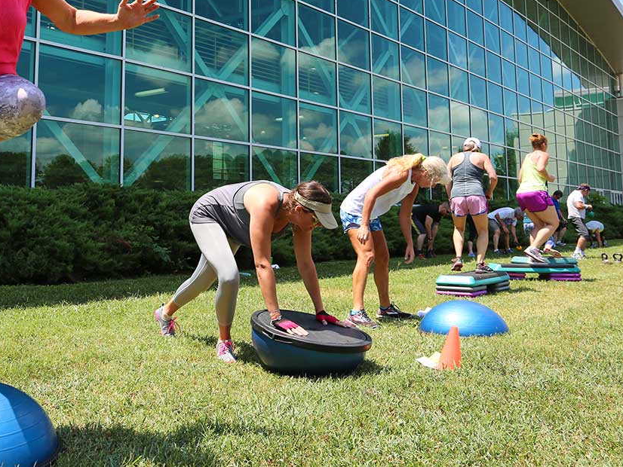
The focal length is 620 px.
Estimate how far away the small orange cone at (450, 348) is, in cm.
484.0
